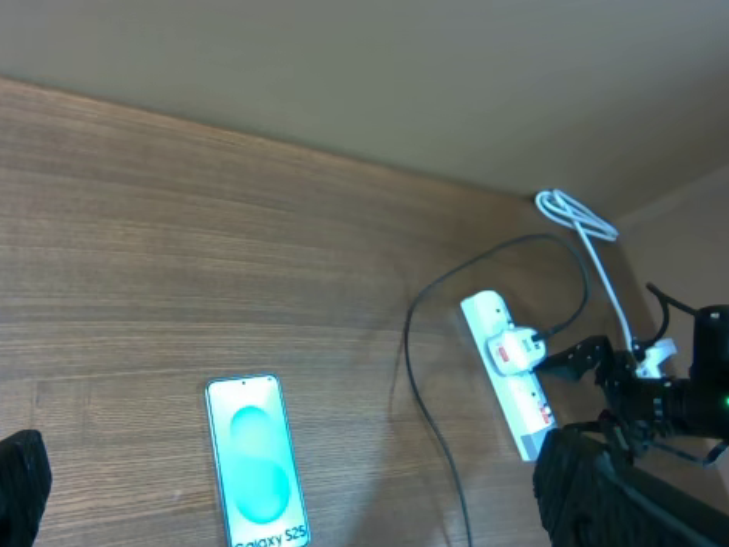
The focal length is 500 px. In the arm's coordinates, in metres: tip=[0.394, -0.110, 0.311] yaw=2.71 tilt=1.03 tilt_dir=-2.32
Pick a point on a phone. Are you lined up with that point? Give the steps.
Phone: at (266, 518)
Spot straight below the gripper: (77, 519)
Offset right in the image ~ 0.144 m
Offset up in the image ~ 0.006 m
Image right, in the arm's axes = (cos(yaw), sin(yaw)) = (cos(2.71), sin(2.71)) = (-0.908, 0.418)
Image up, in the arm's axes = (-sin(yaw), cos(yaw)) = (-0.418, -0.908)
Move = offset right * image right + offset up * image up = 0.144 * (-0.908, 0.418) + 0.006 * (-0.418, -0.908) = (-0.133, 0.055) m
Target = tip + move = (0.394, -0.110) + (-0.133, 0.055) = (0.261, -0.055) m
Distance to move = sqrt((-0.133)**2 + 0.055**2) = 0.144 m
Lined up (within 0.02 m)? 0.144 >= 0.02, so no
